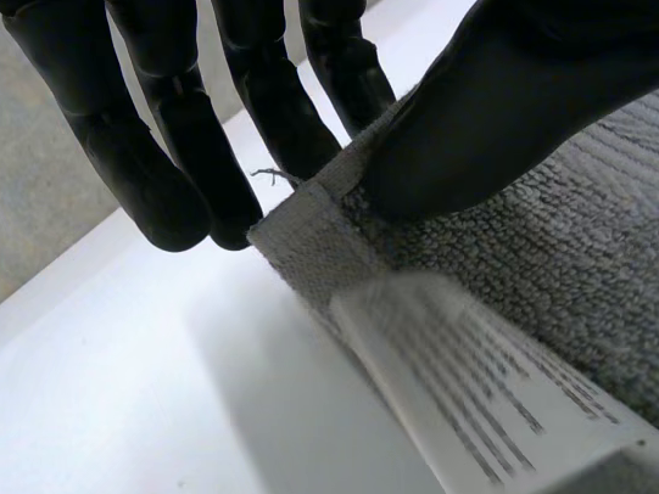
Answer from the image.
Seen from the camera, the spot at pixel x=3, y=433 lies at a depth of 27 centimetres.
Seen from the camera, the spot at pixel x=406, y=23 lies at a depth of 47 centimetres.
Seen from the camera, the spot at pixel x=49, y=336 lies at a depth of 35 centimetres.
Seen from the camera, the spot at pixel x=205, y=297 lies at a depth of 26 centimetres.
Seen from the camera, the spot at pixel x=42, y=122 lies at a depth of 49 centimetres.
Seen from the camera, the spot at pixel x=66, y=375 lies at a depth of 28 centimetres.
